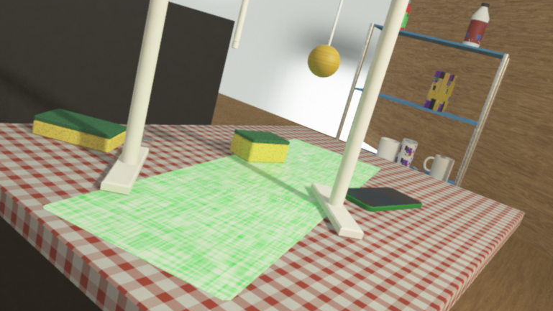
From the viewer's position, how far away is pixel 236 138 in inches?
30.08

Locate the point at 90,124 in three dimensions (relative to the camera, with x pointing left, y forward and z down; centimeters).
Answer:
(25.7, 62.0, -4.3)

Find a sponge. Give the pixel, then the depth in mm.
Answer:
[79, 130], 595 mm

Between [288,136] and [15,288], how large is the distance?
0.760 meters

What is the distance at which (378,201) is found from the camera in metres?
0.695

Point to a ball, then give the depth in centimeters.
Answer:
(323, 61), 53.9 centimeters

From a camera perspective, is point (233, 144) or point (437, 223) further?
point (233, 144)

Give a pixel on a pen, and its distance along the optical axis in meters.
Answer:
[241,14], 0.525 meters

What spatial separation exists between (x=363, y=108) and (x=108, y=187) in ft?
1.044

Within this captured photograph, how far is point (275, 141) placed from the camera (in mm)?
765

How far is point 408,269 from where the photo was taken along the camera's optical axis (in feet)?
1.638

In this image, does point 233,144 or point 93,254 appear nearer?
point 93,254

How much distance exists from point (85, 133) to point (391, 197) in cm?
47.1

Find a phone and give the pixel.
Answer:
[381, 199]

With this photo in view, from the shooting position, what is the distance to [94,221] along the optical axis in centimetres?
41.4

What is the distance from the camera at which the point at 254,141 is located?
2.409ft

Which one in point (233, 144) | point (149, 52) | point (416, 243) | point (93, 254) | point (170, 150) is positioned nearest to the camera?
point (93, 254)

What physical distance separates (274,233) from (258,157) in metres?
0.270

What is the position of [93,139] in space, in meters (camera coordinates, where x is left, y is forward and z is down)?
(0.243, 0.598, -0.021)

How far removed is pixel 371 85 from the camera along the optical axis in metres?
0.565

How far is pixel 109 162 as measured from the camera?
1.879ft
